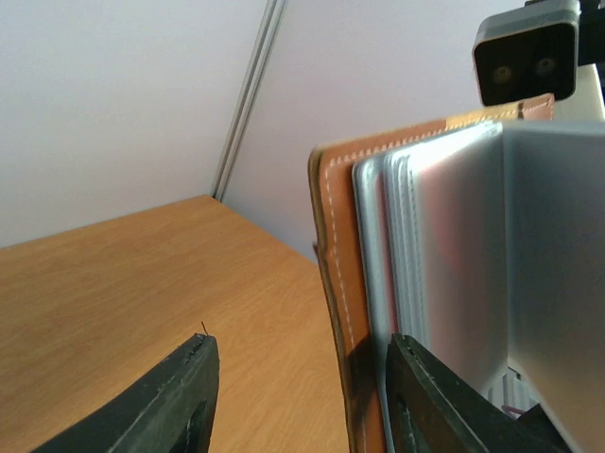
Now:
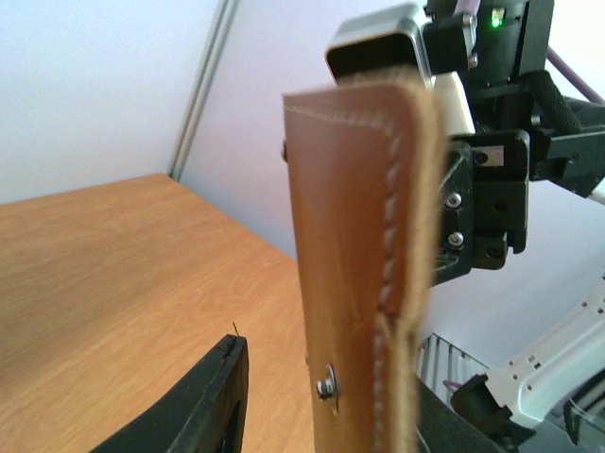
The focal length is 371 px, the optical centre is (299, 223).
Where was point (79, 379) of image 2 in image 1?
hidden
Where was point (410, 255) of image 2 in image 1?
moved
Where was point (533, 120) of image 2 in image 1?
moved
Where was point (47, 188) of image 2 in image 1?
[104, 214]
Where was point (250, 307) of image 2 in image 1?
[298, 328]
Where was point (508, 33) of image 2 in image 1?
moved
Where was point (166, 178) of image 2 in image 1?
[211, 200]
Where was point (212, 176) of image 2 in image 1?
[254, 196]
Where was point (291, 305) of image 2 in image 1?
hidden
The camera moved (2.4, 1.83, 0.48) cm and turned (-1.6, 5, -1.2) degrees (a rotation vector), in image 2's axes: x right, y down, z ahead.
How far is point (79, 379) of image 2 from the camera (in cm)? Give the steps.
Match in image 1: hidden, so can't triangulate
Depth by eye ~ 41.1 cm
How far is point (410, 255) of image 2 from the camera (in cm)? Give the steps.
Match in image 1: it moved, so can't triangulate
Depth by eye ~ 5.2 cm
